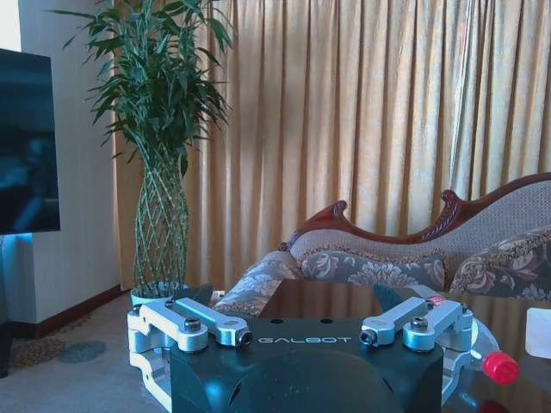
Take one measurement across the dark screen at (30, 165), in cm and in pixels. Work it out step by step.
Real size ~ 92.7 cm
Endpoints: (30, 54), (30, 232)
Size in the image = 232 - 54 = 178 px
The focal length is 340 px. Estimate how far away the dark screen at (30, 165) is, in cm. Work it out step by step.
Distance from the camera = focal length * real size / size in the image = 340 * 92.7 / 178 = 177.1 cm
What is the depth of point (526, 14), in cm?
208.7
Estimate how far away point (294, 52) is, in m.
2.360
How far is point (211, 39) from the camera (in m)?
2.455
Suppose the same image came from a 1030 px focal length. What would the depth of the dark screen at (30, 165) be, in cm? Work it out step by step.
Distance from the camera = focal length * real size / size in the image = 1030 * 92.7 / 178 = 536.4 cm
